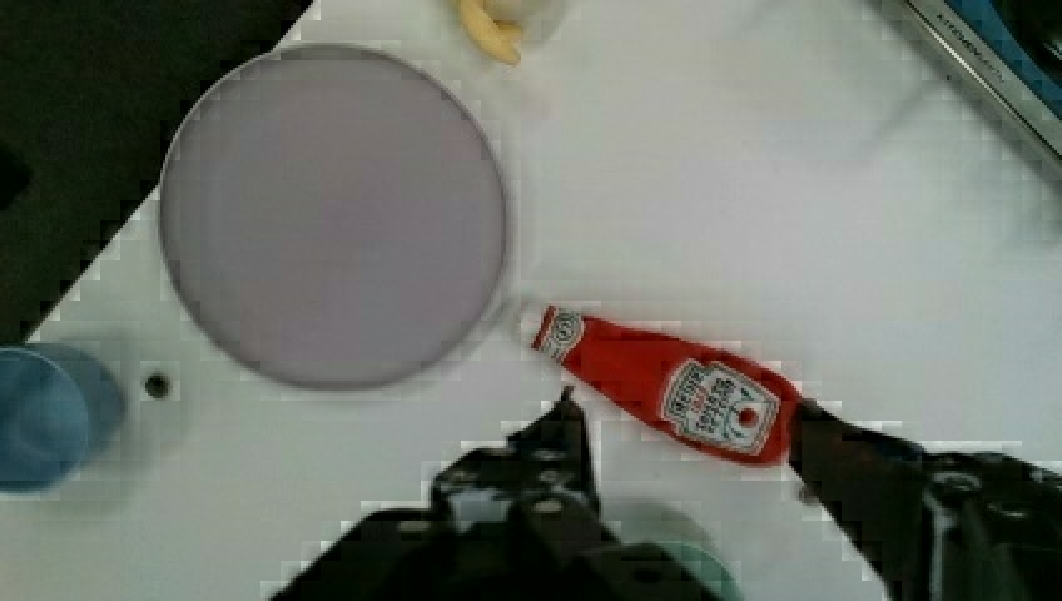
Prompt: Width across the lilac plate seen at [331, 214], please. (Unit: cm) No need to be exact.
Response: 23 cm

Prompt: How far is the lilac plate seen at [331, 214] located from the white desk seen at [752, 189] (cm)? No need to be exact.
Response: 31 cm

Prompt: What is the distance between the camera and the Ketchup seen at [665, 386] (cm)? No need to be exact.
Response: 53 cm

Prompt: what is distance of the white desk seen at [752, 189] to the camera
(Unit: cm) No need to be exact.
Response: 57 cm

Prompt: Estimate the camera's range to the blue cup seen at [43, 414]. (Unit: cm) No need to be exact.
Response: 54 cm

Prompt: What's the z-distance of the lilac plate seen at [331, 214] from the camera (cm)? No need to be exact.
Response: 55 cm

